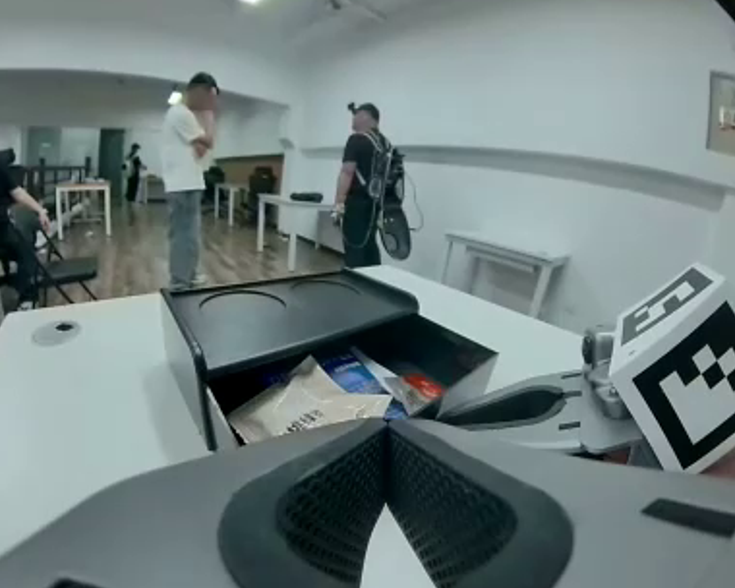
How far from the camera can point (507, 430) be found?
14.5 centimetres

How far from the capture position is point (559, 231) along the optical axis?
1.95 m

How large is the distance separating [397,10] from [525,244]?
289.6cm

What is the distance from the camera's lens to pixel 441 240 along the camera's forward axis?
271.7cm

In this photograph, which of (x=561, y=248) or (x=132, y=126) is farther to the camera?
(x=132, y=126)

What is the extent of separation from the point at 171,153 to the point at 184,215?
1.468ft

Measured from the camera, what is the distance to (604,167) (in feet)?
5.28

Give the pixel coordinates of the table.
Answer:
(109, 360)

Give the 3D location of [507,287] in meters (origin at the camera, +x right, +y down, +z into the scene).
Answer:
(1.163, -0.048, 2.281)

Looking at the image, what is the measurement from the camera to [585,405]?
136mm

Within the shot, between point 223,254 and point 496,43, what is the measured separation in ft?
11.41

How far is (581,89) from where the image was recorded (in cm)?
153.9

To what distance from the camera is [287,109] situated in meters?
3.88

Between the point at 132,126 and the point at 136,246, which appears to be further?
the point at 132,126

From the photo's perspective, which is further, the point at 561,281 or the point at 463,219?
the point at 463,219

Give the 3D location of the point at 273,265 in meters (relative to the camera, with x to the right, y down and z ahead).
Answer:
(-1.011, -0.296, 3.076)

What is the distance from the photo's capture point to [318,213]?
155.03 inches

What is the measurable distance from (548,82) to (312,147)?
9.925 feet
